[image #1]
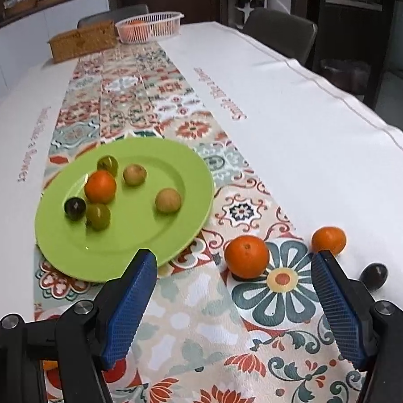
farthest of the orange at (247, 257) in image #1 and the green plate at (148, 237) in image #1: green plate
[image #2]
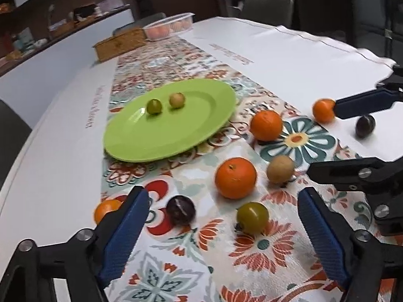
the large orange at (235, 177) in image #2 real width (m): 0.039
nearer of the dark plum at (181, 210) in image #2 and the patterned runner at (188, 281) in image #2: patterned runner
